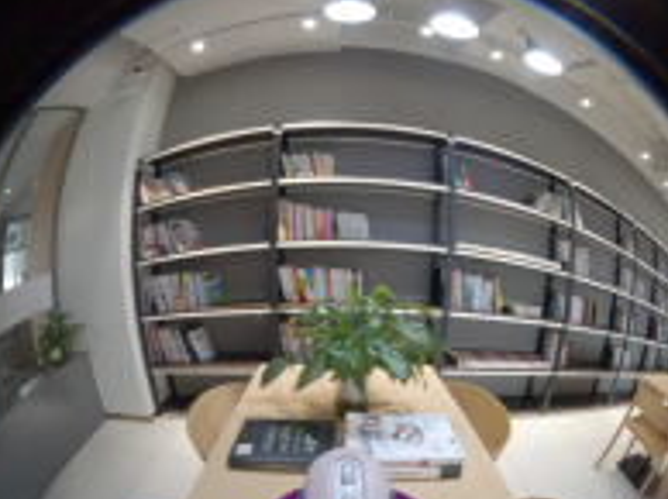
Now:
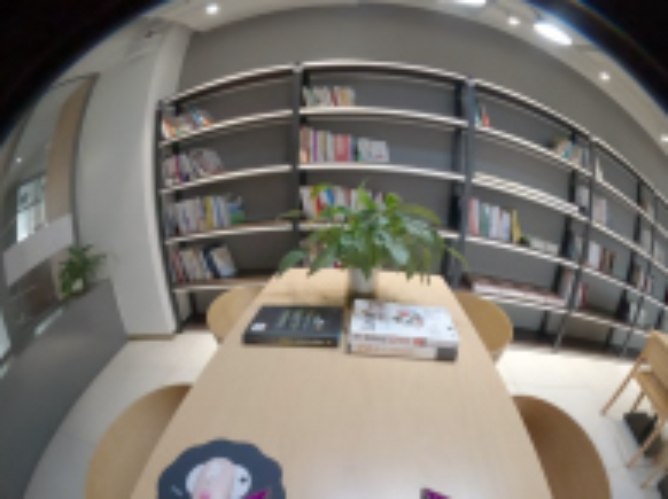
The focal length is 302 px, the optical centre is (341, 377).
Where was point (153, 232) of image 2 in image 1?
[130, 307]
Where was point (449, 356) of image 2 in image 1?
[453, 472]
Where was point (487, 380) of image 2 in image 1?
[493, 491]
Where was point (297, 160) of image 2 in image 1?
[276, 236]
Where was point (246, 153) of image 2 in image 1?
[224, 227]
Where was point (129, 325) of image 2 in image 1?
[108, 403]
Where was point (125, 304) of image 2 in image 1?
[103, 381]
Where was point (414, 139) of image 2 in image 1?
[394, 210]
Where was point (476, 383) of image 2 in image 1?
out of view
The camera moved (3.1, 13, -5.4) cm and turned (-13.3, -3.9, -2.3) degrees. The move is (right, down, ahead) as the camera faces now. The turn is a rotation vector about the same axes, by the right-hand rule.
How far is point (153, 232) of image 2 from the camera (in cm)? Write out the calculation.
Match in image 1: (130, 307)
Lens distortion: too large to triangulate
Estimated depth ≈ 177.3 cm
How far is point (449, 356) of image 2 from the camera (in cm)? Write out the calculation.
Match in image 1: (453, 472)
Lens distortion: too large to triangulate
Estimated depth ≈ 69.7 cm
